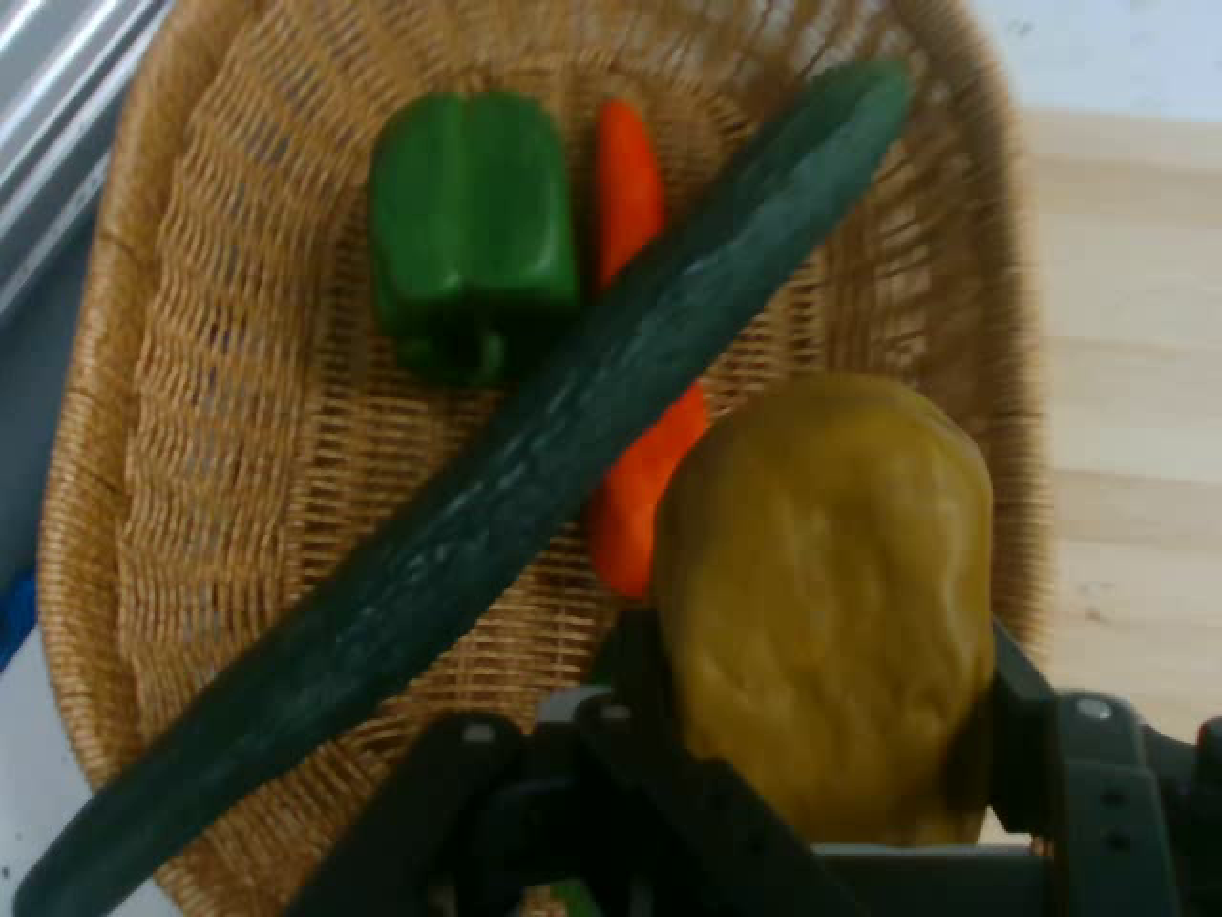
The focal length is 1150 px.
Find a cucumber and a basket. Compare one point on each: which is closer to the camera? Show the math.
Cucumber: pixel (518, 478), depth ~ 29.8 cm
Basket: pixel (172, 478), depth ~ 35.5 cm
Depths: 29.8 < 35.5
Answer: cucumber
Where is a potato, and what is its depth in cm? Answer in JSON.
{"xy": [827, 600], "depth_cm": 14.8}
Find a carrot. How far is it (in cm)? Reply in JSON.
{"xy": [632, 213], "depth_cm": 37.4}
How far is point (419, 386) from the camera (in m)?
0.385
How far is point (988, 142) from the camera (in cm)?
35.3
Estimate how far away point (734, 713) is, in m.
0.148
